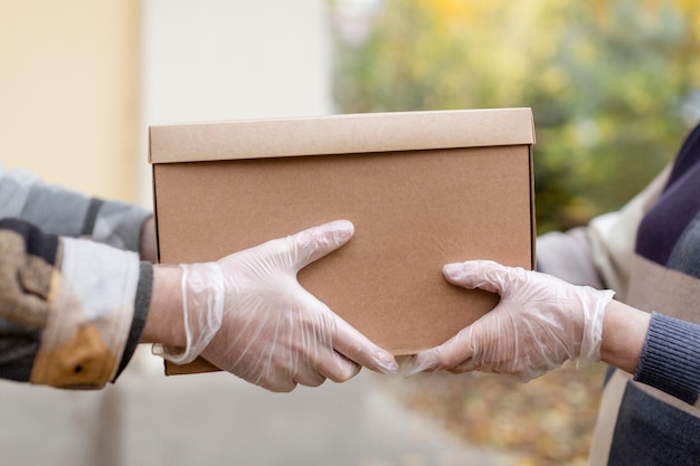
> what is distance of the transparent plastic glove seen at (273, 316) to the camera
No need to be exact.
Roughly 36 inches from the viewpoint.
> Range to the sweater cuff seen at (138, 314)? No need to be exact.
The camera is 34 inches from the sweater cuff seen at (138, 314).
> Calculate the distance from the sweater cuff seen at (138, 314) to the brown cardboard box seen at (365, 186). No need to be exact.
Approximately 9 inches.
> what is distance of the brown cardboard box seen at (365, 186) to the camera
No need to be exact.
38 inches, roughly.
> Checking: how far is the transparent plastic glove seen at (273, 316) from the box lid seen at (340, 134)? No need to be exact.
I get 6 inches.
